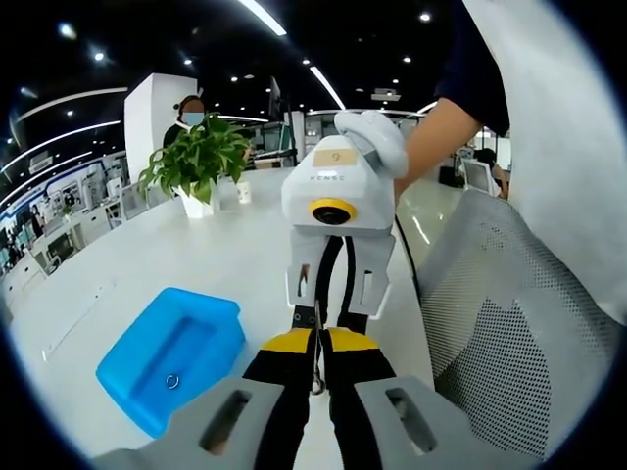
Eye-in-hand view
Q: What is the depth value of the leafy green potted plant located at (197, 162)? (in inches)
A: 17.3 in.
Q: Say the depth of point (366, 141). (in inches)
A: 4.5 in.
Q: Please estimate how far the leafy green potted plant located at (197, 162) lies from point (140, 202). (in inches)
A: 88.7 in.
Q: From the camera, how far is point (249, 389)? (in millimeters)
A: 51 mm.
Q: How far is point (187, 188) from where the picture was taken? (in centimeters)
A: 50.1 cm.
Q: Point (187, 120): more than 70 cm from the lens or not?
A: Yes.
